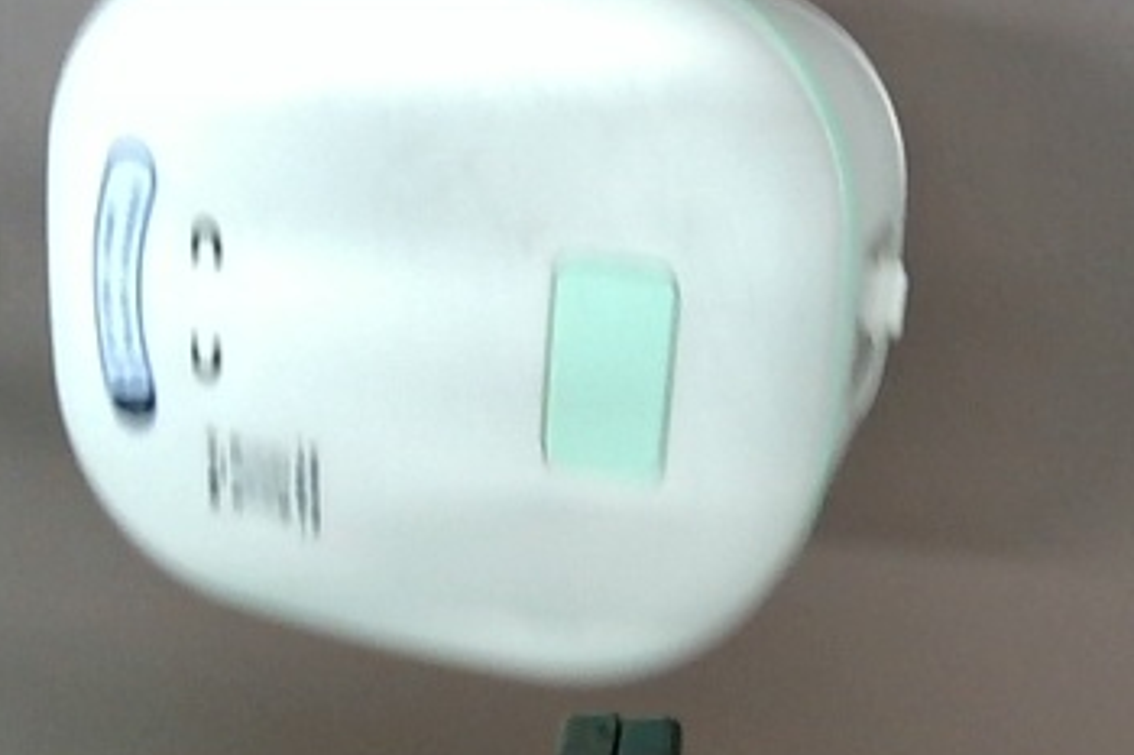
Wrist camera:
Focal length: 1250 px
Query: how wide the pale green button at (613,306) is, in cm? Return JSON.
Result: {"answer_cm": 2.5}
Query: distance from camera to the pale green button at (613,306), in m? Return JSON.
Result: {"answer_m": 0.247}
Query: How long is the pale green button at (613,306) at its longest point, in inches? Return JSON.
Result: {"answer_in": 1.8}
